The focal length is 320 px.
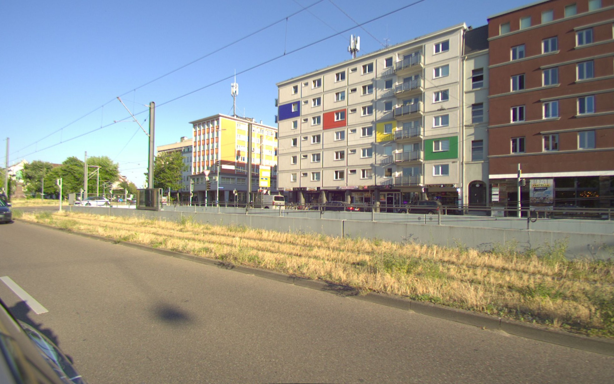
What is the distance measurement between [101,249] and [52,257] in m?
1.26

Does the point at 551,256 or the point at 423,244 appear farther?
the point at 423,244

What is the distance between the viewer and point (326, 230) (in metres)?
10.7

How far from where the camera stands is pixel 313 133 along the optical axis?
4917 cm

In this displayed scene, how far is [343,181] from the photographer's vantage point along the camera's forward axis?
4523 cm

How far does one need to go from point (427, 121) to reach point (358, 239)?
3279 centimetres

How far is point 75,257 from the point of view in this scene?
311 inches

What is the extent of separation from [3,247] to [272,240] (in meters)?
8.30

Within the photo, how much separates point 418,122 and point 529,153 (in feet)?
39.9

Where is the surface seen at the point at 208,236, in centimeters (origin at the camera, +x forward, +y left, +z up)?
(1193, 349, -164)

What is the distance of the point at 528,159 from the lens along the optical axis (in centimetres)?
3141

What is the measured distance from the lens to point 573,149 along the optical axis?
95.7 feet

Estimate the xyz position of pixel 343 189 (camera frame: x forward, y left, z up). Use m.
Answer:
(45.15, -5.90, 0.17)

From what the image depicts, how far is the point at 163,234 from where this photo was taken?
40.9 ft

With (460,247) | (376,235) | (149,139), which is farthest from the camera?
(149,139)

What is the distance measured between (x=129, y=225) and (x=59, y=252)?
835 centimetres

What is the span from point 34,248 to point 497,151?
37.2 metres

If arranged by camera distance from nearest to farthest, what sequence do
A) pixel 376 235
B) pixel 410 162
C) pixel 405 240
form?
pixel 405 240 → pixel 376 235 → pixel 410 162

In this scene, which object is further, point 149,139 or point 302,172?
point 302,172

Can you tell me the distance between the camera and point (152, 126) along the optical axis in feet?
64.3

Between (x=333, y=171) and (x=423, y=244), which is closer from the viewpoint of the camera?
(x=423, y=244)

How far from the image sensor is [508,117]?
32.5m

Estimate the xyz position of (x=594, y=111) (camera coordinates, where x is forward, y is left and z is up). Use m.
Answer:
(28.50, -26.12, 6.93)
